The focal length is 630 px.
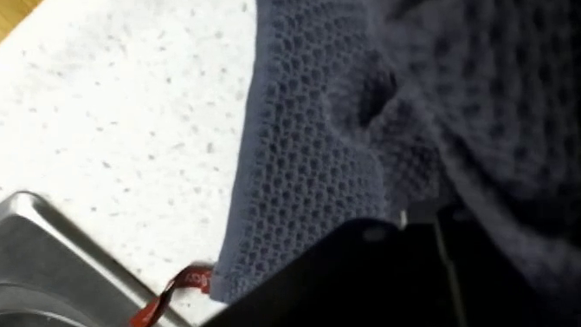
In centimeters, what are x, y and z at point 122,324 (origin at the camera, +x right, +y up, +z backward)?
(-7.2, -7.0, -29.7)

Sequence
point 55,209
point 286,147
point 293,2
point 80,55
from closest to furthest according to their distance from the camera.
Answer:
point 293,2
point 286,147
point 80,55
point 55,209

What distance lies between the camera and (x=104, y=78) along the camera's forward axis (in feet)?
0.756

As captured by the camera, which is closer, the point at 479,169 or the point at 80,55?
the point at 479,169

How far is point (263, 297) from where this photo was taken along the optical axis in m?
0.105

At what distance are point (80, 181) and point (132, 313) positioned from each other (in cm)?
6.7

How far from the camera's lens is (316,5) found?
173mm

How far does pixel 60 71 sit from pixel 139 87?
30 millimetres

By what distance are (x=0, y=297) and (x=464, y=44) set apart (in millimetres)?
273

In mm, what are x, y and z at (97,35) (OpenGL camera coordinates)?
(-64, 43, -222)

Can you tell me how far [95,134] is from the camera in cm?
24.5

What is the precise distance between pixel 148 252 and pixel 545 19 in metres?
0.203

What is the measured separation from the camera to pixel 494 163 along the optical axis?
0.117 m

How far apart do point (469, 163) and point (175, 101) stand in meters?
0.131

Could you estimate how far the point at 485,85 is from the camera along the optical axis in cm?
11.0

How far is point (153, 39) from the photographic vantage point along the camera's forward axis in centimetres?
21.6

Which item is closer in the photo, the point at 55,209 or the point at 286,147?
the point at 286,147

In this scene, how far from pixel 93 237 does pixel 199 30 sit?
4.32 inches

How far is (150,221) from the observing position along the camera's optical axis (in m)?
0.262

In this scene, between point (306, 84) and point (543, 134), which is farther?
point (306, 84)

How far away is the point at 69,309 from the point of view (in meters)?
0.302

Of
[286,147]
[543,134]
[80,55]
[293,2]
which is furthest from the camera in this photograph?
[80,55]

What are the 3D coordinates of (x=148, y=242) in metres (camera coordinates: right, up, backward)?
(-0.056, -0.031, -0.269)
